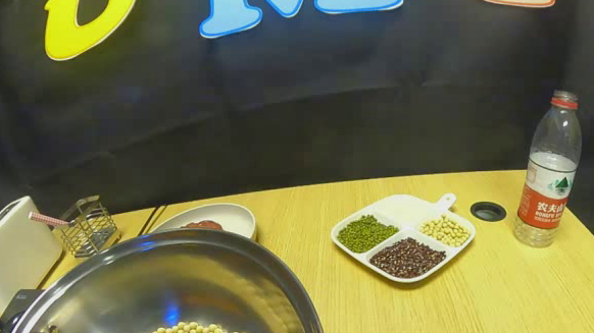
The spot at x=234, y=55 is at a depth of 0.578 m.
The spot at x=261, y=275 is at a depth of 0.188 m.
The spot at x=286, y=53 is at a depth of 0.567 m.
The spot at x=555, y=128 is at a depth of 0.286 m.
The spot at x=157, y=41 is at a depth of 0.576 m.
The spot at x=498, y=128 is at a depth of 0.551 m.
